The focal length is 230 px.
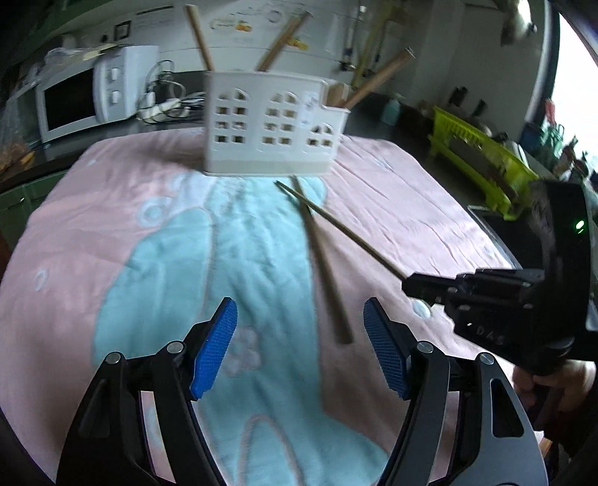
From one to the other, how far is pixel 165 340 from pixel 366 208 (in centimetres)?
27.3

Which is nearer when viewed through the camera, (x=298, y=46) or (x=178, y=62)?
(x=178, y=62)

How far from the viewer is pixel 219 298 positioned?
0.555 feet

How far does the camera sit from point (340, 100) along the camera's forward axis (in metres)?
0.289

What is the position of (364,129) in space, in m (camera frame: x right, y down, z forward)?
(0.218, -0.387, 0.705)

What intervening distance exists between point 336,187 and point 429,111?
0.914 m

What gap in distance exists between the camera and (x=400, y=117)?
88.7 centimetres

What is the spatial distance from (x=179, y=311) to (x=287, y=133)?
0.790 ft

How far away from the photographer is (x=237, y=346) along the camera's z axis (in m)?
0.146

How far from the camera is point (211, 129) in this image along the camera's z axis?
24.8 centimetres

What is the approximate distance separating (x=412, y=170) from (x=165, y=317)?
51.8 centimetres

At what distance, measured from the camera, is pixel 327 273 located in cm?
20.7

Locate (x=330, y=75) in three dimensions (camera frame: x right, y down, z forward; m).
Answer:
(0.135, -0.763, 0.855)

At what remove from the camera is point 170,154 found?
0.317 m

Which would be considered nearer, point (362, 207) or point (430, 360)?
point (430, 360)

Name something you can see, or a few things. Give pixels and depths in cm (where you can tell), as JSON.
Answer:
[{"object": "white utensil holder", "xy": [274, 123], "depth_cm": 26.2}, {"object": "green dish rack", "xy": [482, 157], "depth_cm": 49.2}, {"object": "white microwave", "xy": [80, 100]}]

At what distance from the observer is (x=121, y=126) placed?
0.455 metres
